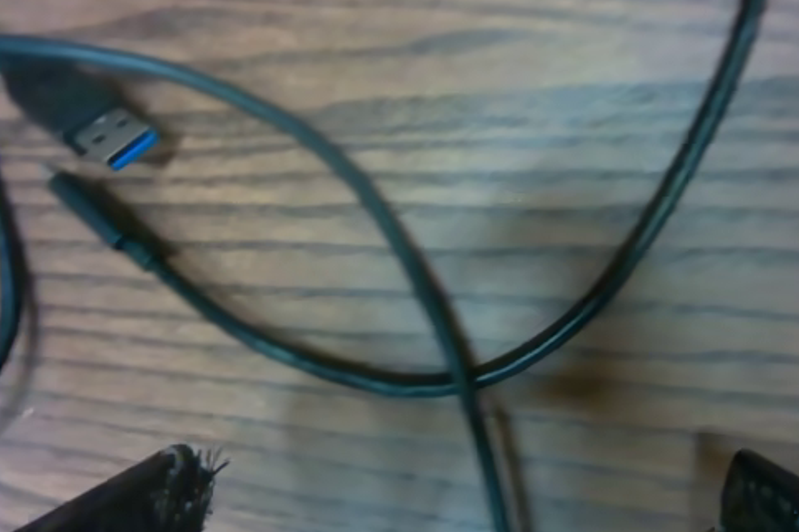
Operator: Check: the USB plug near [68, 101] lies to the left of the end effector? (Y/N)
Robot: Y
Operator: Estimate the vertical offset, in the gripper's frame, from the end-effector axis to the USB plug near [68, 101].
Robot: You need 0.057 m up.
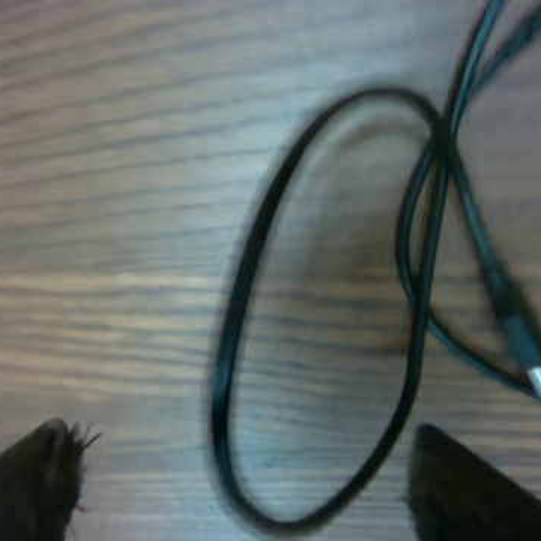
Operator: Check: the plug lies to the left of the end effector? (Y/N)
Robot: N
